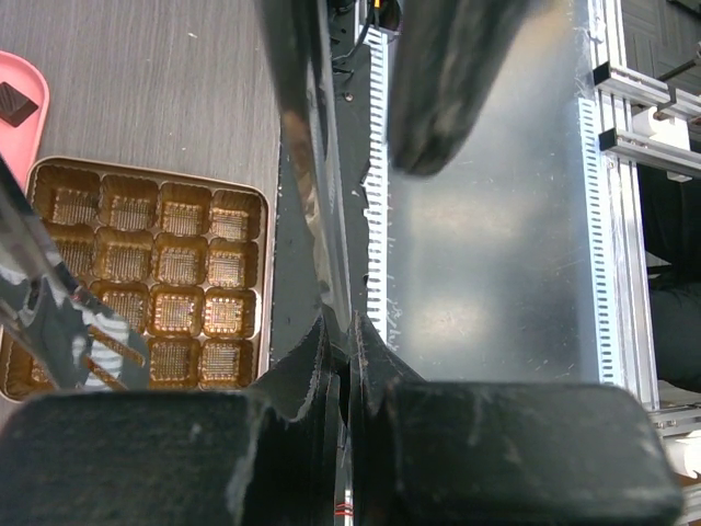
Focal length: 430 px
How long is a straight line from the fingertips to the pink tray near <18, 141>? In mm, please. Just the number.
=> 367
